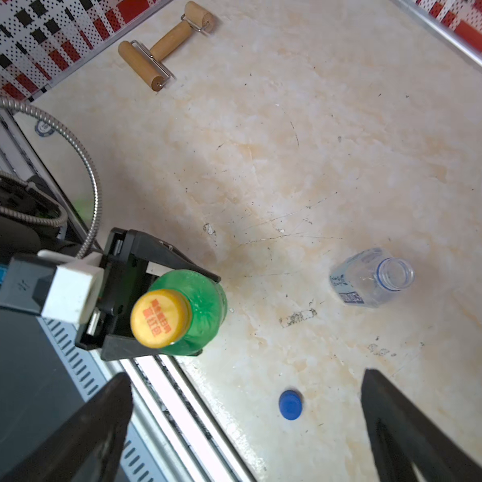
### If I exchange the positions of the green bottle at (176,317) and the blue cap at (289,399), which way does the green bottle at (176,317) travel in this photo, right or left?
Right.

### If the image were rotated 90 degrees counterclockwise, would the green bottle at (176,317) be below or above the blue cap at (289,399)?
Below.

### Would the blue cap at (289,399) have a smaller row number than the green bottle at (176,317) in an image array where row 0 is the top?
No.

